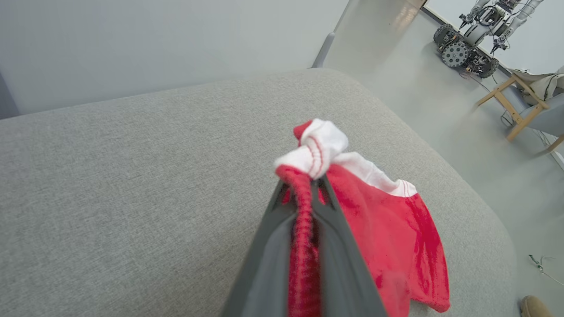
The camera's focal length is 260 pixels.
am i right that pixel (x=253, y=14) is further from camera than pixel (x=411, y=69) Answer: no
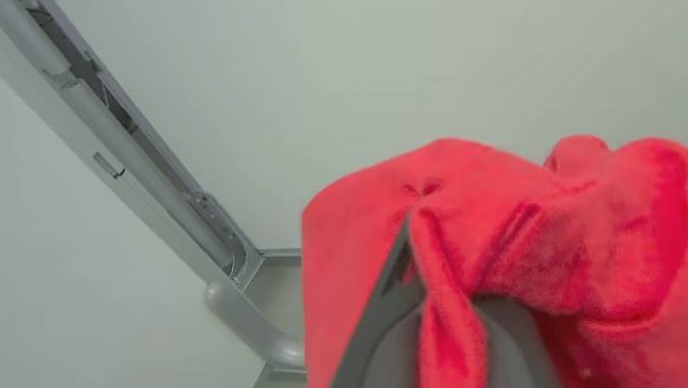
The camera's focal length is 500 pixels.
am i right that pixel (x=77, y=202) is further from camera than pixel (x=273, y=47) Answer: no
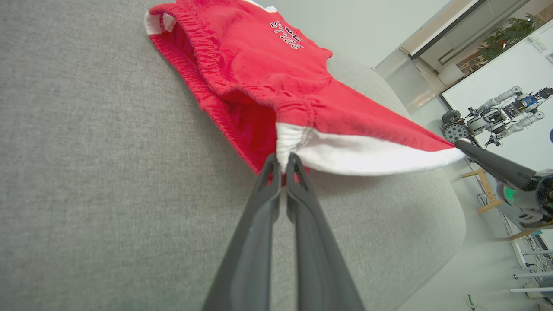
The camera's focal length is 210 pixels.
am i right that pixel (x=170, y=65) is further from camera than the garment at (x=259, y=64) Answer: no
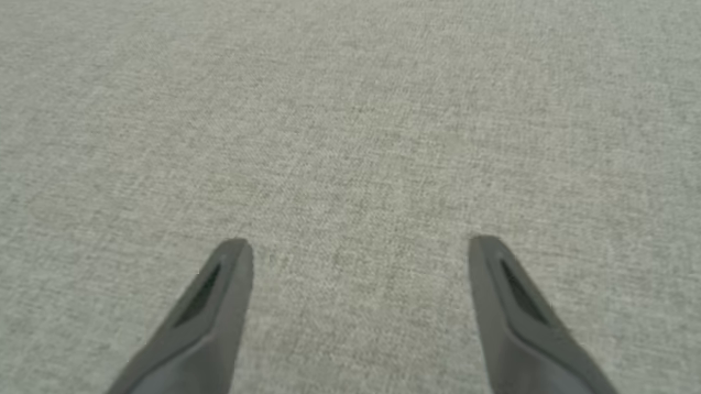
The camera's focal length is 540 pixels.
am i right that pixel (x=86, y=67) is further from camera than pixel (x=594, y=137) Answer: yes
